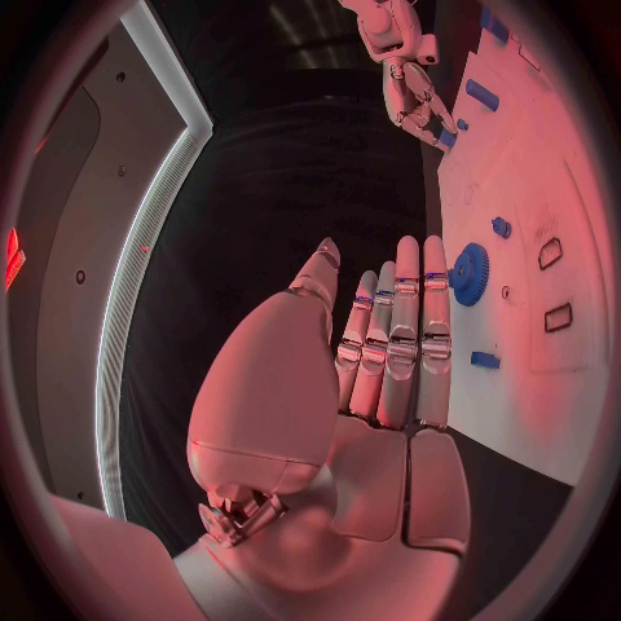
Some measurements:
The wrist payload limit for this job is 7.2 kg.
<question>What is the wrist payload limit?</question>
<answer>The wrist payload limit is 7.2 kg.</answer>
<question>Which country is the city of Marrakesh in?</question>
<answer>Marrakesh is in Morocco.</answer>
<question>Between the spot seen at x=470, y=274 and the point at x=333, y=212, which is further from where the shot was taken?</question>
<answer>point at x=333, y=212</answer>
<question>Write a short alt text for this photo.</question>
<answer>A fisheye view of a robotic hand with its fingers extended beside a pale work surface holding blue parts.</answer>
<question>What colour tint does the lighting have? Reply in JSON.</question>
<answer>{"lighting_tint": "red"}</answer>
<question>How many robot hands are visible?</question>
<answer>Two robot hands are visible.</answer>
